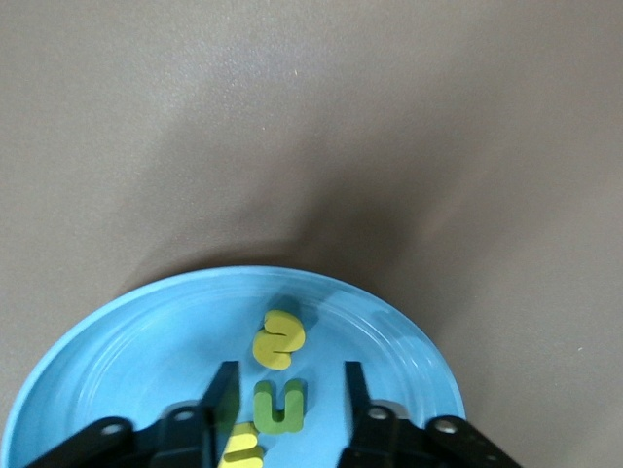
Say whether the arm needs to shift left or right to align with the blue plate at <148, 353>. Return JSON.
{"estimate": "left"}
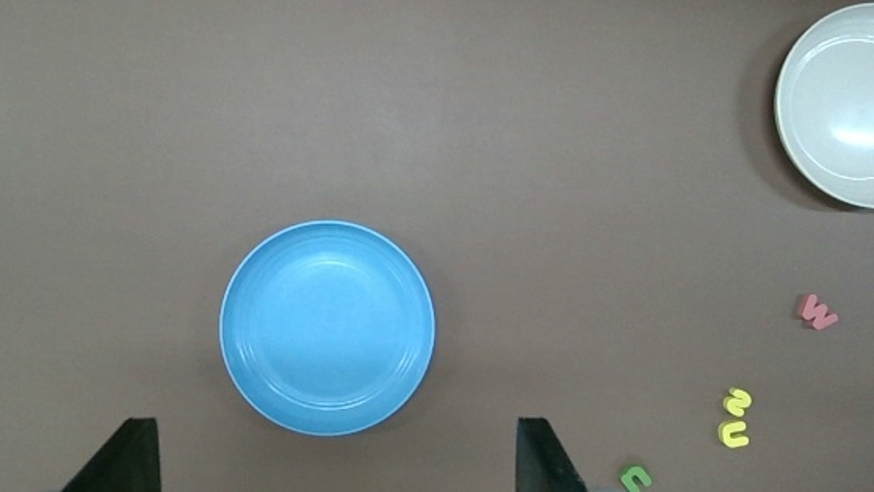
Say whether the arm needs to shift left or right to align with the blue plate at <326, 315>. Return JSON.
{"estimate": "left"}
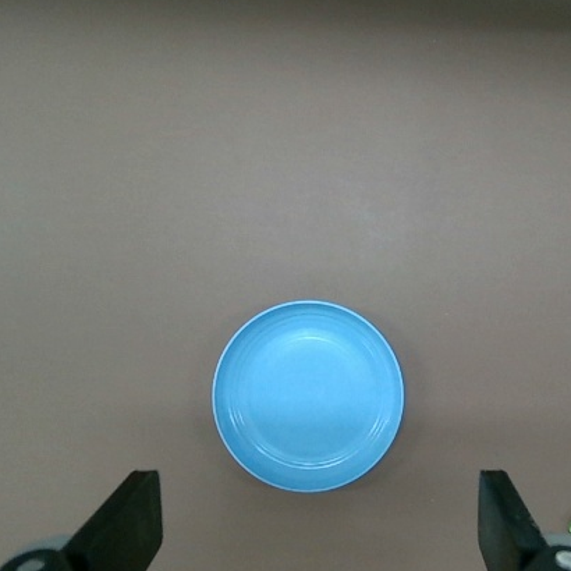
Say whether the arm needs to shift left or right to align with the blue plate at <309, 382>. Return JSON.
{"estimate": "left"}
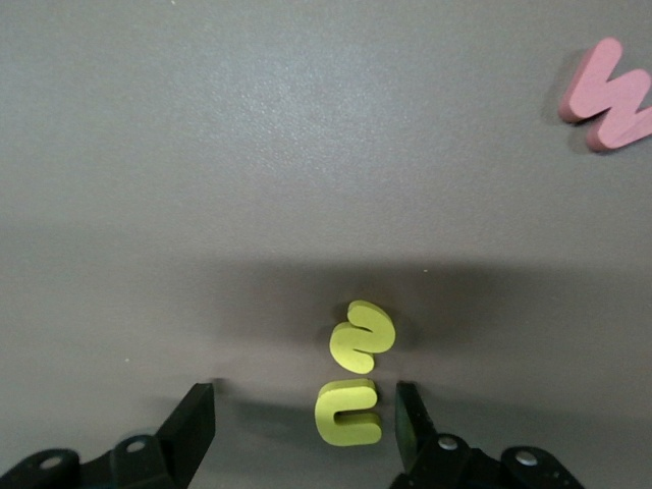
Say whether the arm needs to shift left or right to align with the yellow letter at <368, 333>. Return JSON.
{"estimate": "right"}
